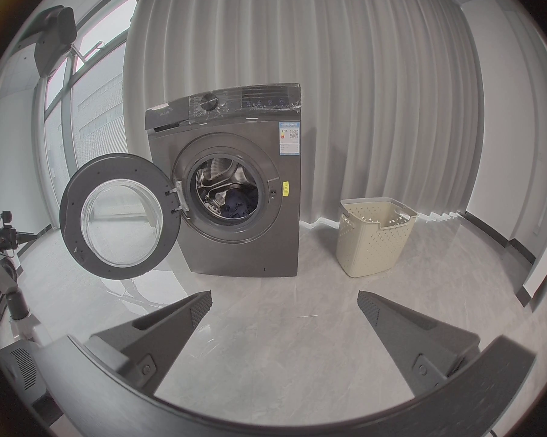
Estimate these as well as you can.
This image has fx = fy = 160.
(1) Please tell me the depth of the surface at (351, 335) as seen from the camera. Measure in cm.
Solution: 48.8 cm.
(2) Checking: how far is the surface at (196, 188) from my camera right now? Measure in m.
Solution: 0.619 m.
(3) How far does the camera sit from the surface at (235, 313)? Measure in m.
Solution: 0.622 m.
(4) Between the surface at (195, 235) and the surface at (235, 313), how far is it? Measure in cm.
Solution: 39.0 cm.
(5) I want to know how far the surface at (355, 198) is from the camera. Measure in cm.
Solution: 112.5 cm.
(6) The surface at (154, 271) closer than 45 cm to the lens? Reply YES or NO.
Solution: NO.
